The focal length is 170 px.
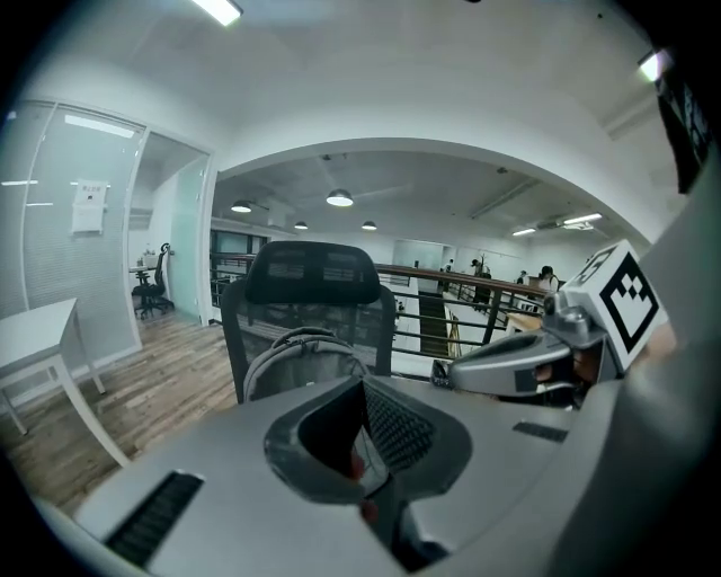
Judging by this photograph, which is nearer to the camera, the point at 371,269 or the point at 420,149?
the point at 371,269

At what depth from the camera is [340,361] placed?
0.381 m

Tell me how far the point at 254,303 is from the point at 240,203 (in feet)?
17.003

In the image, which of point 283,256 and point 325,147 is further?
point 325,147

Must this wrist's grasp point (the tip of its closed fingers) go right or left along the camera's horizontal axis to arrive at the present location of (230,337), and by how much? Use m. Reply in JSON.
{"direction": "left", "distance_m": 0.355}

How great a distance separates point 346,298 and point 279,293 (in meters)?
0.186

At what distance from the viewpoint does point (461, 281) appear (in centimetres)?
132.4

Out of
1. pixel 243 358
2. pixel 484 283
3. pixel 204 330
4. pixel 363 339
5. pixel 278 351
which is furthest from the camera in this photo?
pixel 204 330

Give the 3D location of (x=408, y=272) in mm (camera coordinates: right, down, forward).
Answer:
(404, -152, 1403)

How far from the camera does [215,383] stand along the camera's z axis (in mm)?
1053

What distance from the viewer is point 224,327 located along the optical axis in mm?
379

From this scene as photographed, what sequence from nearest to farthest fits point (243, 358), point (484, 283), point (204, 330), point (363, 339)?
1. point (243, 358)
2. point (363, 339)
3. point (484, 283)
4. point (204, 330)

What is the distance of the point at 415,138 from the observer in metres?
1.182

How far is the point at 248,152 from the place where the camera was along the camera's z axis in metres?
1.582

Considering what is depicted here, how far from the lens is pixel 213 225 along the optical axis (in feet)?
14.427

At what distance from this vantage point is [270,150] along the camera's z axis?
151.1 cm

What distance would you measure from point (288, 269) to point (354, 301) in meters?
0.206

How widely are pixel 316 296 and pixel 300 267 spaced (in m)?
0.093

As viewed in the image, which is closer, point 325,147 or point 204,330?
point 325,147

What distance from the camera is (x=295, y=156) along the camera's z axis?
158.5 centimetres

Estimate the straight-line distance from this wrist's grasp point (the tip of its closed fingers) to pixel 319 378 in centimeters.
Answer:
31.2

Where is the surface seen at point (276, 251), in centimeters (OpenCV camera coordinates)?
(-21.8, -10.0, 41.0)

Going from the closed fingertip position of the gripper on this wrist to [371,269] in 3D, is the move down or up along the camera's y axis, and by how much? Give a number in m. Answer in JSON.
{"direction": "up", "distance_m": 0.110}

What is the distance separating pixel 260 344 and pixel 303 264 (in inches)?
9.72

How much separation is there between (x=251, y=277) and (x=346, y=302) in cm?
26.7

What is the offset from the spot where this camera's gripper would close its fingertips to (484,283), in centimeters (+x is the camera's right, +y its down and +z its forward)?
(109.1, -11.2, 119.8)

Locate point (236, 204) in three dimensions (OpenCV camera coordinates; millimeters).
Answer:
(-3418, -2353, 3763)
